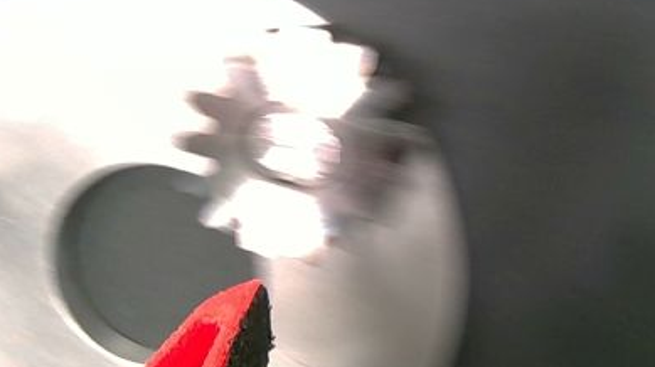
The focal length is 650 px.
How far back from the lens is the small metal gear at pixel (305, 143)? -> The camera is 0.133 m from the small metal gear at pixel (305, 143).
